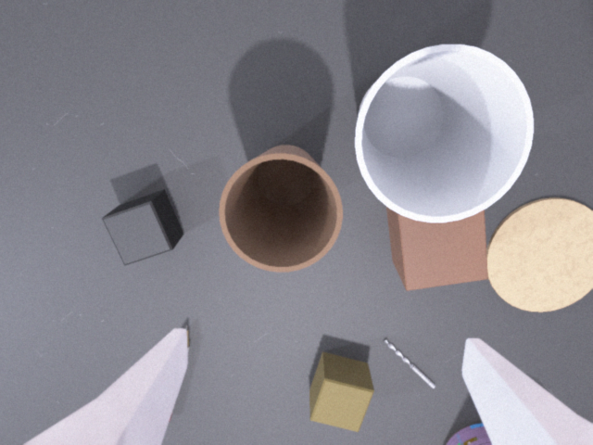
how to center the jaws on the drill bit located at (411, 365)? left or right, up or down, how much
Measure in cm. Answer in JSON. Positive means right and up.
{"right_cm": 8.1, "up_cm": -13.7}
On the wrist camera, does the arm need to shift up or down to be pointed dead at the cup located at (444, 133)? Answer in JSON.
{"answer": "up"}
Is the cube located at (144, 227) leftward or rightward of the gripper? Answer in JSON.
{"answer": "left"}
